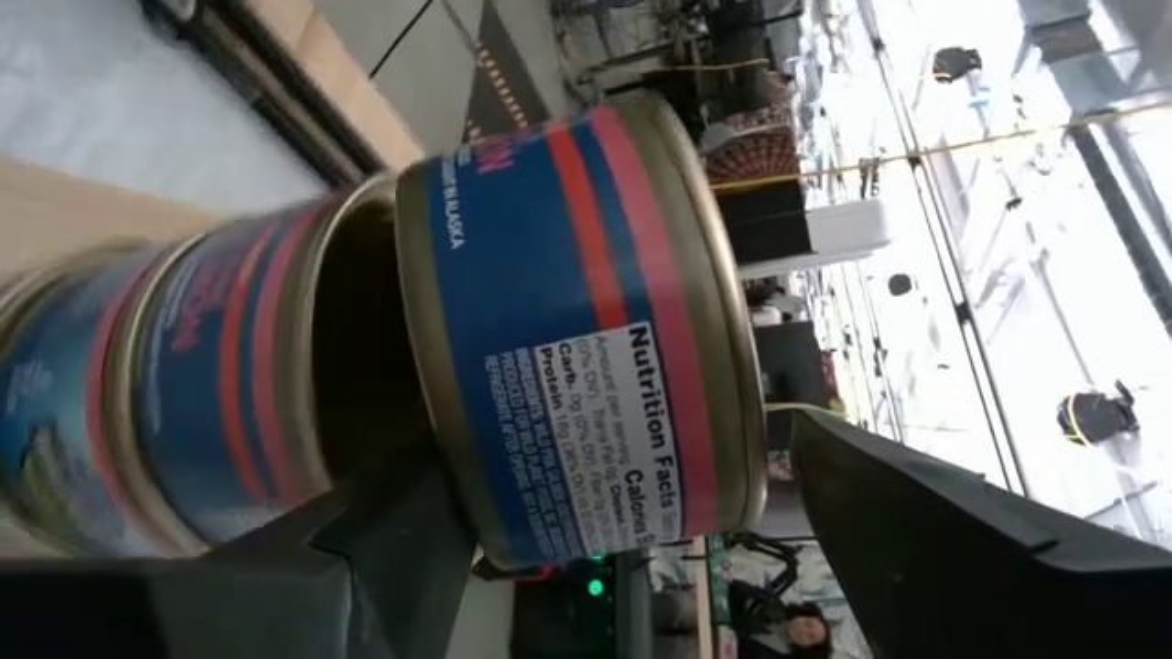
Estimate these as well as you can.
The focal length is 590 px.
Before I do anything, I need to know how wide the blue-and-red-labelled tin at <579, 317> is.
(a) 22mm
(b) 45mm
b
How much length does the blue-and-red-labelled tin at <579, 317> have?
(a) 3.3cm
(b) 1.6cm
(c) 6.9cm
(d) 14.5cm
c
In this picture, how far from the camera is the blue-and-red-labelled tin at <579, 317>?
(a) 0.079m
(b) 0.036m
a
